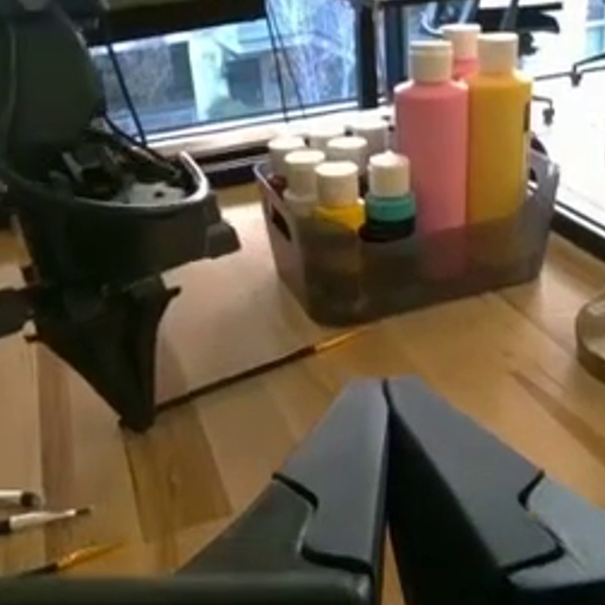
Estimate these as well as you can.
width of the pink bottle located at (430,99)?
Something like 4.6 centimeters.

how long is the pink bottle located at (430,99) actually, not in the image
I'd guess 12.6 centimeters.

Length of the straight line joining the pink bottle located at (430,99) and the yellow bottle located at (500,87)?
They're about 4.9 centimeters apart.

